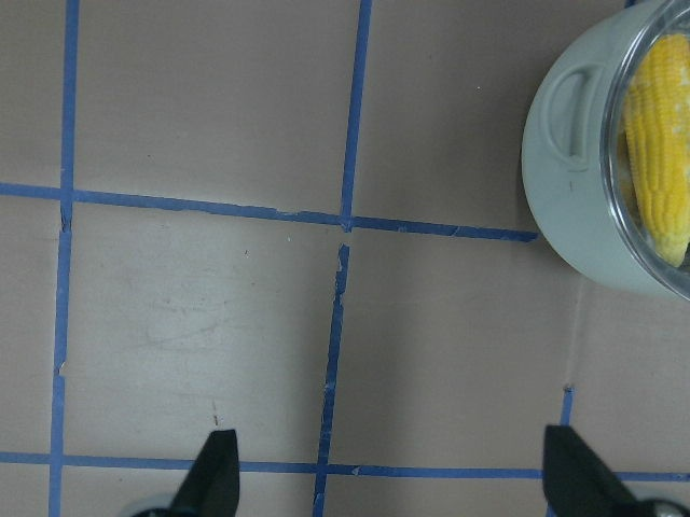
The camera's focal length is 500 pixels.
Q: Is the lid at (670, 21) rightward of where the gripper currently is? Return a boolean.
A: True
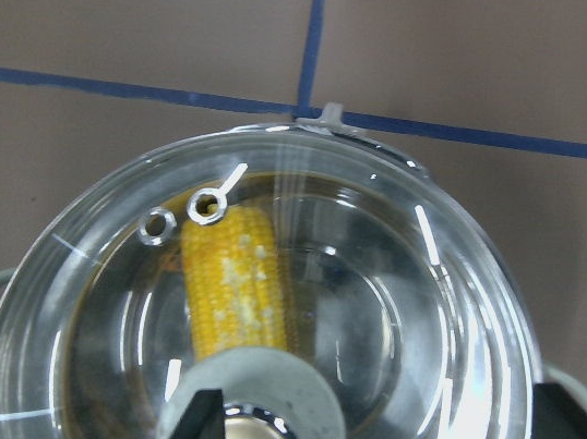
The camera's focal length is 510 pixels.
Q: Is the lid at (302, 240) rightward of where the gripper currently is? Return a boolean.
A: False
